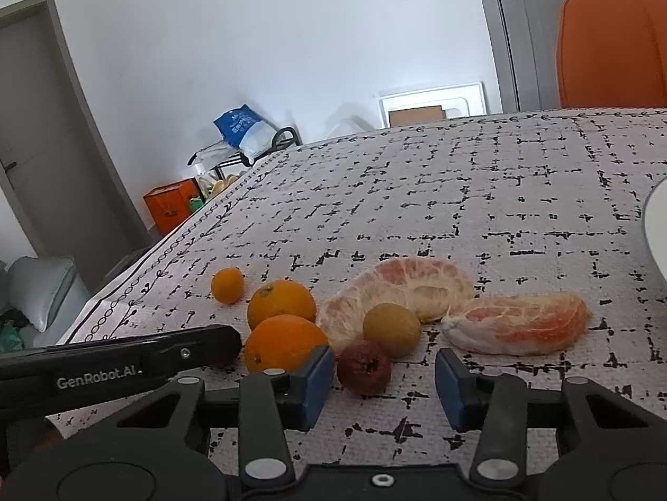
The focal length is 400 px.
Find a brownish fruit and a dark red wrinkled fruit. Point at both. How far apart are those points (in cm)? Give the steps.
Brownish fruit: pixel (390, 325), depth ≈ 18.3 cm
Dark red wrinkled fruit: pixel (364, 368), depth ≈ 16.9 cm
Offset across the image ≈ 2.1 cm
Depth offset = 18.3 − 16.9 = 1.4 cm
Distance = √(offset across the image² + depth offset²) = √(2.1² + 1.4²) = 2.5 cm
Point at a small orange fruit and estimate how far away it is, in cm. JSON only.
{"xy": [281, 342], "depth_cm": 16.9}
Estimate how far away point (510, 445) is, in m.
0.063
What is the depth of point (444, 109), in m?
1.625
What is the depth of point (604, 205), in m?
0.243
